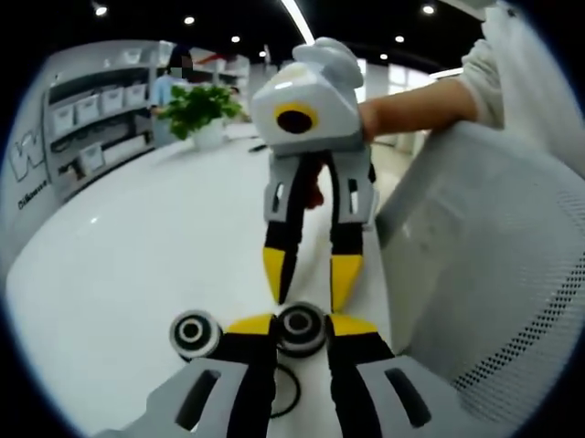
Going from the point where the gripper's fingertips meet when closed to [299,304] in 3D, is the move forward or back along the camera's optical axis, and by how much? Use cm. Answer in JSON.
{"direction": "forward", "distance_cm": 2.2}

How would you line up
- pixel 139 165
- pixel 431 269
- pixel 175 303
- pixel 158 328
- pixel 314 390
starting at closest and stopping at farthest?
pixel 314 390
pixel 158 328
pixel 175 303
pixel 431 269
pixel 139 165

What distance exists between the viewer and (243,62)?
2.982 metres

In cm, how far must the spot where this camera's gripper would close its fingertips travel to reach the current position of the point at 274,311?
4.5

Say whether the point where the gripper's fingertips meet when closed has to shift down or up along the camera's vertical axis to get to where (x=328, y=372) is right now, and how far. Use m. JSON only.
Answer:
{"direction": "down", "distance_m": 0.047}

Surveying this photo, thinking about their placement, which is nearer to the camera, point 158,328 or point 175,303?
point 158,328

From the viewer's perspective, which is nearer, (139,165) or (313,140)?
(313,140)

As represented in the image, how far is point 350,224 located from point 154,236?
26.7 cm

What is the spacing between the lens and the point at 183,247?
0.700 ft

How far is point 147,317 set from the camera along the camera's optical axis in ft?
0.417

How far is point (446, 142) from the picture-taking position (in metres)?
0.177

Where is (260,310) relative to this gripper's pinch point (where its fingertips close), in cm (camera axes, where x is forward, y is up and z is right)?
(3.6, -1.6, -3.5)

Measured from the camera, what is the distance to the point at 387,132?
217 mm

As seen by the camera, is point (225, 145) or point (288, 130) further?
point (225, 145)

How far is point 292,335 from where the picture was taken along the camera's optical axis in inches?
4.55

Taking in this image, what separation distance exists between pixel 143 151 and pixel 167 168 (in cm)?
202.3

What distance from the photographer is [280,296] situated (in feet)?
0.489

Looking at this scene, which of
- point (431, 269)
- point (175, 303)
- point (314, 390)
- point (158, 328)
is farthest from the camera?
point (431, 269)

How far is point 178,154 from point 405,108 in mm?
866

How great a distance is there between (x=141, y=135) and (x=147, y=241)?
259.1 centimetres

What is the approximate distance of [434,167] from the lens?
197mm

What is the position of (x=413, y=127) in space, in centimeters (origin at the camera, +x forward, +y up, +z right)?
(19.6, 12.5, 15.1)

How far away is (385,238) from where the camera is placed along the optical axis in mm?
262

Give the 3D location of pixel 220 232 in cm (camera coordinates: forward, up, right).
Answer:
(24.3, -1.1, -10.1)

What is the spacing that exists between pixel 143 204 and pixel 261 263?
318 millimetres

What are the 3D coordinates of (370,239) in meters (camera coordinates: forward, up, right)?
(0.233, -0.020, 0.093)

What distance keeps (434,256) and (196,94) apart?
0.863 m
